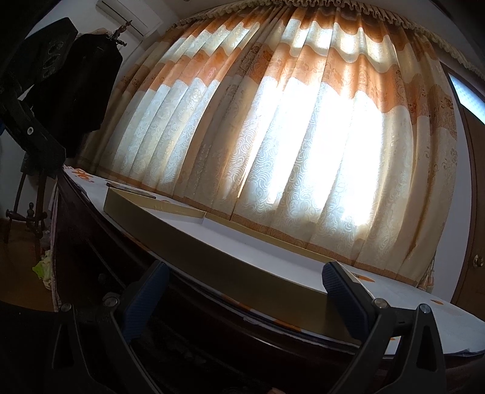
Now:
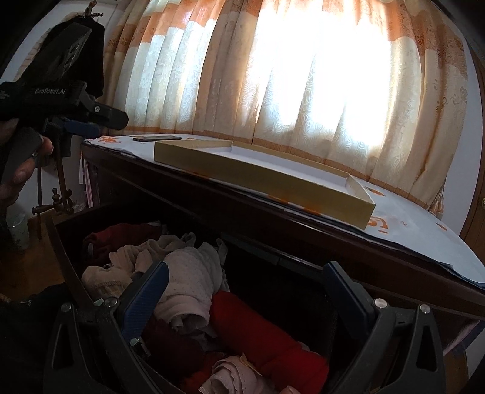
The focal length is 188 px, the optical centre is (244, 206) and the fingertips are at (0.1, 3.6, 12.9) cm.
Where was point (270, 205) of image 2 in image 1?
[225, 309]
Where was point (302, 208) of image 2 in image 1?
[273, 319]
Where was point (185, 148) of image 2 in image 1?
[136, 207]
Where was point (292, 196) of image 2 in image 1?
[259, 299]
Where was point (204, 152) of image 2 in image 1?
[154, 217]
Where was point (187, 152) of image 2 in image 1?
[137, 212]
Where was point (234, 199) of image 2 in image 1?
[173, 290]
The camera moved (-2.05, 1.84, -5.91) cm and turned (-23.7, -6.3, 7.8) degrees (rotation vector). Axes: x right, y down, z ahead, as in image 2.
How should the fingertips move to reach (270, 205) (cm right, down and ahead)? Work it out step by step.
Same point in image 1: (225, 309)
Lens distortion: too large to triangulate
Depth by eye ≈ 18.0 cm
Right of the camera ≈ 2.6 cm
Down from the camera ≈ -0.2 cm
Offset = (right, down, depth) − fingertips = (2.6, -0.2, 18.0) − (0.1, 3.6, 12.9) = (2.5, -3.8, 5.1) cm
If I closed now, would that point be between the fingertips? no
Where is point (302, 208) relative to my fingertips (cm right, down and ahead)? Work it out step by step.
Same point in image 1: (273, 319)
Lens distortion: too large to triangulate
Depth by eye ≈ 17.6 cm
Right of the camera ≈ 5.7 cm
Down from the camera ≈ 0.1 cm
Offset = (right, down, depth) − fingertips = (5.7, 0.1, 17.6) − (0.1, 3.6, 12.9) = (5.6, -3.5, 4.7) cm
If I closed now, would that point be between the fingertips? no
